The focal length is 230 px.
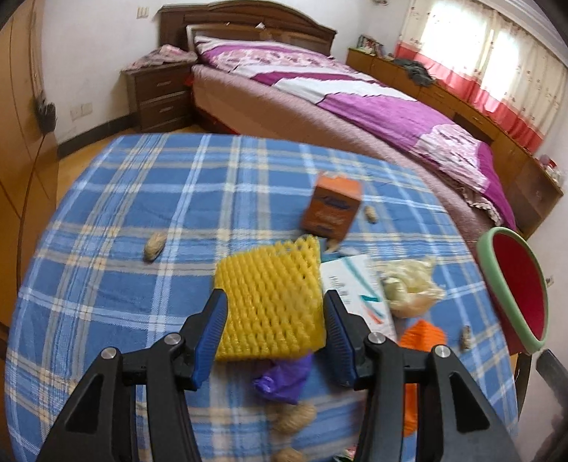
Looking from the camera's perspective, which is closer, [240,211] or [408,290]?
[408,290]

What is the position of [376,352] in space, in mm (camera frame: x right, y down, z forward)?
(32, 42, 67)

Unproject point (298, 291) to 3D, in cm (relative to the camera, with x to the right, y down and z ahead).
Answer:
(0.8, 3.4, 12.6)

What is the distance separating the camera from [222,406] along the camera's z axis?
0.112 m

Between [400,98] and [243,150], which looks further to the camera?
[400,98]

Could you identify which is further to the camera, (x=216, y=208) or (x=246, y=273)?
(x=216, y=208)

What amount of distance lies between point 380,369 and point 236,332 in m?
0.091

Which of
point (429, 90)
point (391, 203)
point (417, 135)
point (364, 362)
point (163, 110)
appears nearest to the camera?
point (364, 362)

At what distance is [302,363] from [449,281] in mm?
215

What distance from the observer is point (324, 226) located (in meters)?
0.212

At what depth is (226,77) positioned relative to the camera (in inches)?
41.77

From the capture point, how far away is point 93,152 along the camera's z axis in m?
1.141

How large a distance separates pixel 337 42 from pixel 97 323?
3.459m

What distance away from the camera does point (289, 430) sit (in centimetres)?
10.1

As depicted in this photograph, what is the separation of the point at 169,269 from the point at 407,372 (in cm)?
17.7

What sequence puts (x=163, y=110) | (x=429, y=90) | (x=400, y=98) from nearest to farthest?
(x=163, y=110) → (x=400, y=98) → (x=429, y=90)

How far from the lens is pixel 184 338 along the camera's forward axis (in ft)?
0.237

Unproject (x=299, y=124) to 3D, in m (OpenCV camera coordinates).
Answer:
(0.065, -0.423, 0.845)

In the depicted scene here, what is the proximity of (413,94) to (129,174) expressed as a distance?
10.415 feet

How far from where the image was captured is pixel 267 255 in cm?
14.8

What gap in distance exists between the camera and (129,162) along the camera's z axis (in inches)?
9.88

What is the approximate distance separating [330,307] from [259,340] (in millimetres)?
46

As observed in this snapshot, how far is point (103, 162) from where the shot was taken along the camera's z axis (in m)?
0.240
